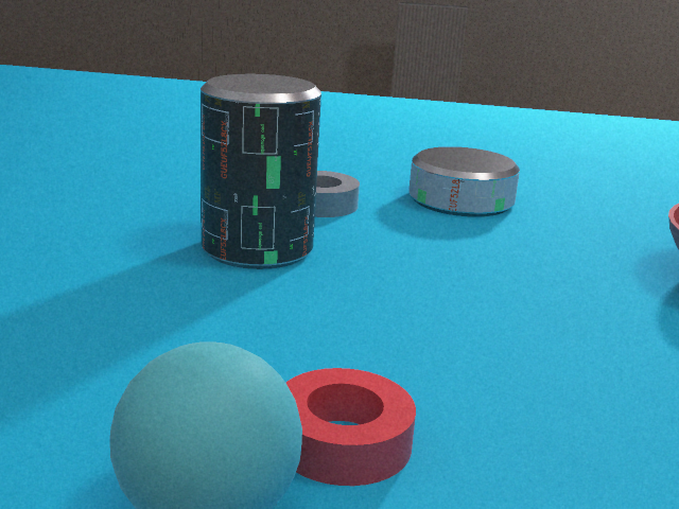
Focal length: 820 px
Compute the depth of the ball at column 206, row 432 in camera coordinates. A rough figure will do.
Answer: 10 inches.
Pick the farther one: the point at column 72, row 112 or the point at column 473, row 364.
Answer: The point at column 72, row 112.
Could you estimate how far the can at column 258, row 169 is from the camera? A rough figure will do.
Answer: 19 inches.
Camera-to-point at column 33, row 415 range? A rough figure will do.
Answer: 14 inches.
